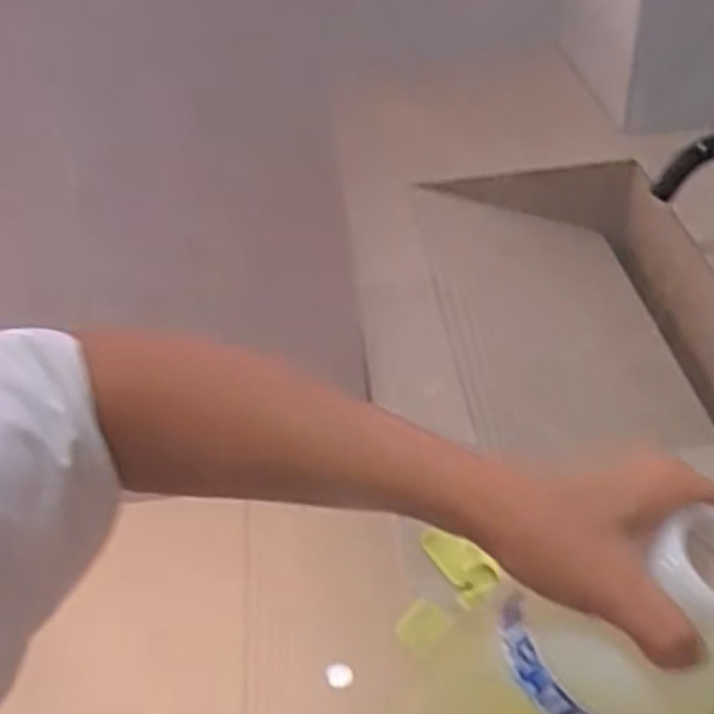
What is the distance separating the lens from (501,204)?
111.5 centimetres

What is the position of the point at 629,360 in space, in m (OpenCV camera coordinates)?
(0.265, 0.005, 0.885)

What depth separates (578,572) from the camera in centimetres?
32.9

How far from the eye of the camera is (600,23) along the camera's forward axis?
3.730 ft

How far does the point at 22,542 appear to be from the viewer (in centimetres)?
33.0

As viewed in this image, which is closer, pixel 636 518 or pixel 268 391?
pixel 636 518

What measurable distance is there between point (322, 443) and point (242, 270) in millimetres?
803

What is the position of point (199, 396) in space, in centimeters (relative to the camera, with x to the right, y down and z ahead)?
(-6.7, 1.7, 38.4)

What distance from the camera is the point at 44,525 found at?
34.5 centimetres

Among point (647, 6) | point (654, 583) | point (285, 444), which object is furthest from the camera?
point (647, 6)

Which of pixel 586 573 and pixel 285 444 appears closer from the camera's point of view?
pixel 586 573

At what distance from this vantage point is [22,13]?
111.8 centimetres

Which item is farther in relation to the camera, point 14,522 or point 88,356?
point 88,356

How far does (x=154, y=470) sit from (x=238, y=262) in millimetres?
769

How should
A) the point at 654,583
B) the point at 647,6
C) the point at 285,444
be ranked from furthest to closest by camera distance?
1. the point at 647,6
2. the point at 285,444
3. the point at 654,583

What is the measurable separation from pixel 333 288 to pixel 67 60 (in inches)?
17.52

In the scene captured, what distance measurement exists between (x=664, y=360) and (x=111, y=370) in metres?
0.631

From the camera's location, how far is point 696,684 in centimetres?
50.1

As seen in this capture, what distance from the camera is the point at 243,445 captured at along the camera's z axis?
1.245 ft

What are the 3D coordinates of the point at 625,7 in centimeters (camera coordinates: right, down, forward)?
(31.6, -40.9, 110.5)

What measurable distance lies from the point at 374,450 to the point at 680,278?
2.175 ft

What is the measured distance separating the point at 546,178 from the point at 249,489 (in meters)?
0.787

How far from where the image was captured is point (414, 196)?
107.0 cm
